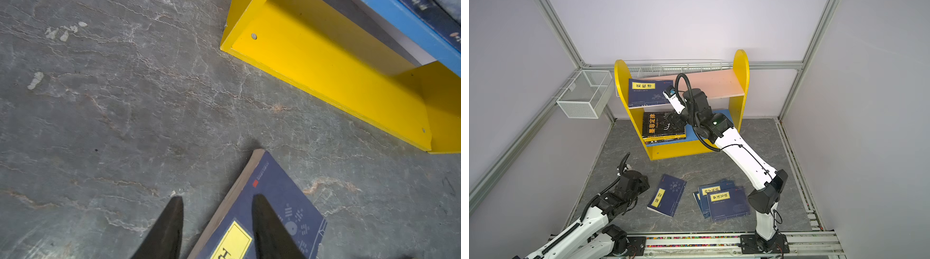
How much more forward travel do the fingers need to be level with the single navy book at (x=273, y=182), in centimetres?
8.6 centimetres
What's the lateral misalignment of the single navy book at (x=273, y=182) relative to the jaws, in centimetres?
7.1 centimetres to the right
